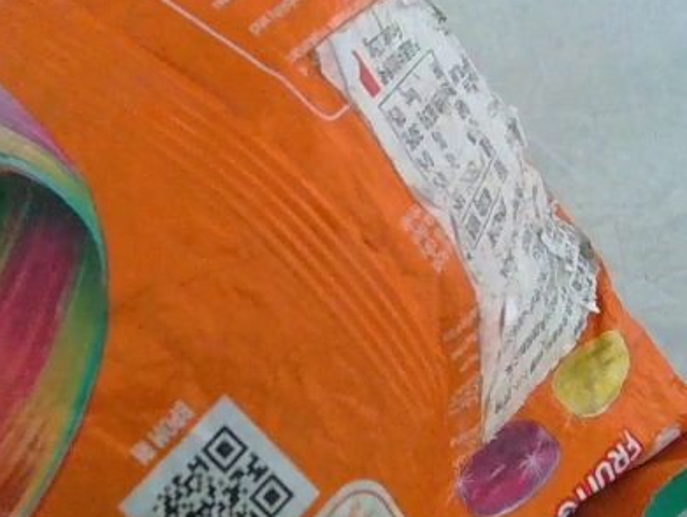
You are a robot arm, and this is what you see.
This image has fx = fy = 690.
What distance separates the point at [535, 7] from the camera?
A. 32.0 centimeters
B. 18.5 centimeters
B
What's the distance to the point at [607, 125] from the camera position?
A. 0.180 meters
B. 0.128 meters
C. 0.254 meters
A
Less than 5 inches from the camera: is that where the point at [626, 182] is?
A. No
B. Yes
A
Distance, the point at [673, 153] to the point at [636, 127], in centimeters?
1.1 centimeters
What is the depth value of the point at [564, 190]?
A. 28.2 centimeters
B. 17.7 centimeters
B
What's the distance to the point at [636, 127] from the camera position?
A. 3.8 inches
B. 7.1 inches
B
